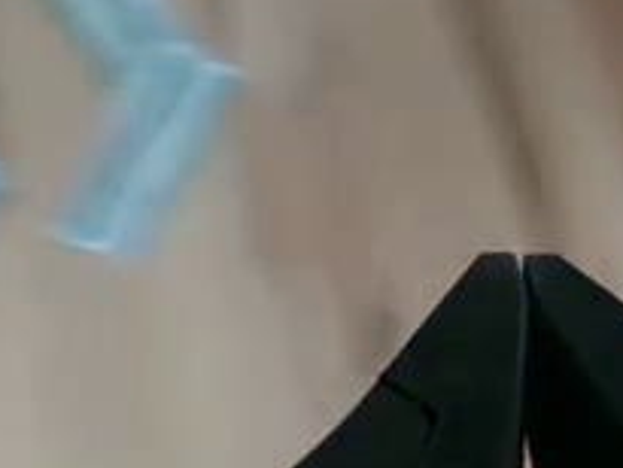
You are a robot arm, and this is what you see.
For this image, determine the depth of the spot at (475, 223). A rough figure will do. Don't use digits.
three hundred seventy millimetres
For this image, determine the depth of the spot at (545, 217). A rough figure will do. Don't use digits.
three hundred sixty-nine millimetres
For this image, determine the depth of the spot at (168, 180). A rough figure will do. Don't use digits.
three hundred eighty-four millimetres
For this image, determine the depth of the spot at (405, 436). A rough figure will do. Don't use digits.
sixty-seven millimetres
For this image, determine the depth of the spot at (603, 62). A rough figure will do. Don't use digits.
three hundred eighty-six millimetres
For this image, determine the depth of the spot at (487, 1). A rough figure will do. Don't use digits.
three hundred ninety-eight millimetres
